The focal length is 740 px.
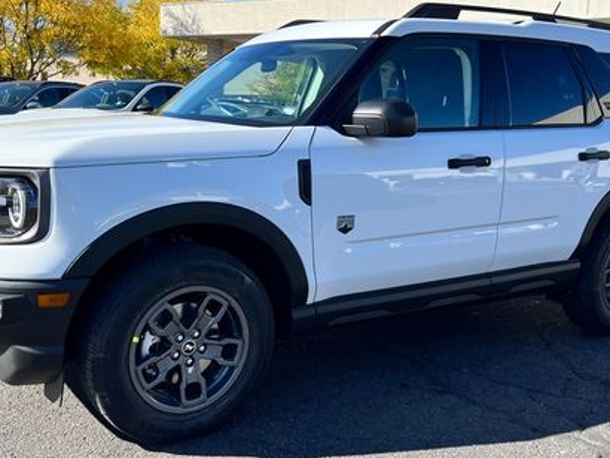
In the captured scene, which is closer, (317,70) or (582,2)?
(317,70)

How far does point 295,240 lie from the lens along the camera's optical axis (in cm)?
345

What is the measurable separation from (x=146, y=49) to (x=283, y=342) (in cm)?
2924

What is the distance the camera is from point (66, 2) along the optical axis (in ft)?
79.6

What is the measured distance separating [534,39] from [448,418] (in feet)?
7.67

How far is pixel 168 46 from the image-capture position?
106 ft

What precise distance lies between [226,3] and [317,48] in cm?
2250

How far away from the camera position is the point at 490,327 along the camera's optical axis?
17.0 feet

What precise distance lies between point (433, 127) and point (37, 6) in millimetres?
23090

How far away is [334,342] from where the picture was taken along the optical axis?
15.6 ft

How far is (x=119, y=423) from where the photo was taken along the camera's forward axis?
3.18m

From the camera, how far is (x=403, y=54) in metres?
3.92

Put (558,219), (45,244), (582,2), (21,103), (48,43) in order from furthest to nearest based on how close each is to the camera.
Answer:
1. (48,43)
2. (582,2)
3. (21,103)
4. (558,219)
5. (45,244)

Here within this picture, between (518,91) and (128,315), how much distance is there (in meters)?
2.63

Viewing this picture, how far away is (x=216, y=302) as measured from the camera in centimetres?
336

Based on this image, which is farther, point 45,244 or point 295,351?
point 295,351

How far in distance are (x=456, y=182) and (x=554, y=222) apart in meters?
0.92

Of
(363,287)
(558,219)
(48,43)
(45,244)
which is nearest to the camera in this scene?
(45,244)

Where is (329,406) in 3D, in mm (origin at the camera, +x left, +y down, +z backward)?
(-124, 899, -3773)

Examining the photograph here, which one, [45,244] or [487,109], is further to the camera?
[487,109]

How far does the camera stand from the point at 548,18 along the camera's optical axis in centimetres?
489

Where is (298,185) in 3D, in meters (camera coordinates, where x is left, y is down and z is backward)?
(0.03, -0.20, -3.44)

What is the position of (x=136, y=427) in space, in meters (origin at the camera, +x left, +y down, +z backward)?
(0.73, 0.86, -3.20)
